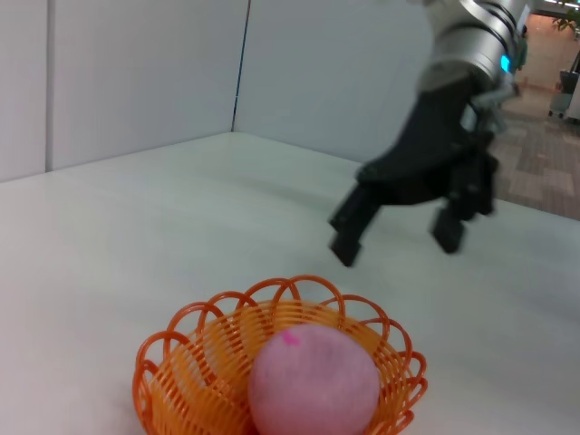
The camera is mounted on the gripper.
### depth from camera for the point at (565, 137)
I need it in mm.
3788 mm

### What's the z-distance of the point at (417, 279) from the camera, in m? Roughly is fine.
0.47 m

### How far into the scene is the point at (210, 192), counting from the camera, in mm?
595 mm

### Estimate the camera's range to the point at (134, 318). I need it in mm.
347 mm

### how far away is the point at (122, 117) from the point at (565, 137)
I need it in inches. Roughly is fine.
150 in

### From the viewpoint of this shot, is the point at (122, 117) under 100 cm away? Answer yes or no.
Yes

